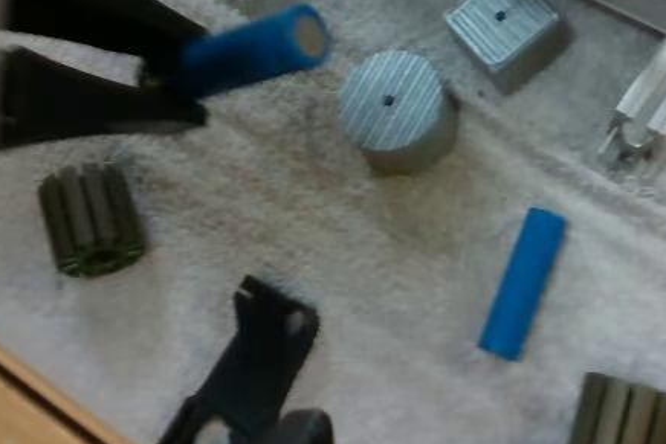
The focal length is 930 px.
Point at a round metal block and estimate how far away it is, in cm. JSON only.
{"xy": [396, 104], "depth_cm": 41.2}
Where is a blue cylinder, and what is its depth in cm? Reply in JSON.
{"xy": [543, 231], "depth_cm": 39.2}
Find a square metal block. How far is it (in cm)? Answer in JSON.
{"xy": [512, 32], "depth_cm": 40.8}
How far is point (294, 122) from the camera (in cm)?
45.4
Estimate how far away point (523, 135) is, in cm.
42.3
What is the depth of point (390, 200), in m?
0.429
